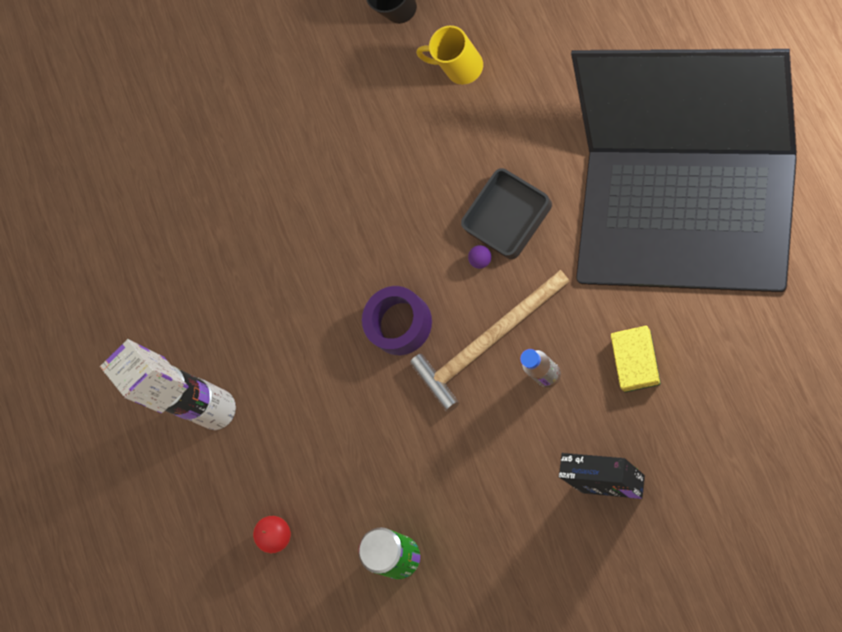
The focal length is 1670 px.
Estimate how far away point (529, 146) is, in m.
2.924
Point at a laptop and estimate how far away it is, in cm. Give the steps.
Position in the image: (687, 168)
Edges: (683, 50), (685, 288)
Size in pixels = √((685 − 683)² + (288 − 50)²) = 238 px
True size ≈ 39.3 cm
Depth = focal length × true size / size in pixels = 1670 × 39.3 / 238 = 275.8 cm
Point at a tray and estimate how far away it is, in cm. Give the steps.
Position in the image: (506, 213)
Edges: (486, 244), (527, 182)
Size in pixels = √((527 − 486)² + (244 − 182)²) = 74 px
True size ≈ 12.9 cm
Depth = focal length × true size / size in pixels = 1670 × 12.9 / 74 = 291.1 cm
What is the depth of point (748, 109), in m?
2.714
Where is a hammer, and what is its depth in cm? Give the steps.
Position in the image: (482, 343)
Edges: (428, 387), (567, 282)
Size in pixels = √((567 − 428)² + (387 − 282)²) = 174 px
True size ≈ 29.5 cm
Depth = focal length × true size / size in pixels = 1670 × 29.5 / 174 = 283.1 cm
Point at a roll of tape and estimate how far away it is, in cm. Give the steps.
Position in the image: (381, 307)
Edges: (368, 301), (425, 339)
Size in pixels = √((425 − 368)² + (339 − 301)²) = 69 px
True size ≈ 12.0 cm
Depth = focal length × true size / size in pixels = 1670 × 12.0 / 69 = 290.4 cm
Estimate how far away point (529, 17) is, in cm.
298.6
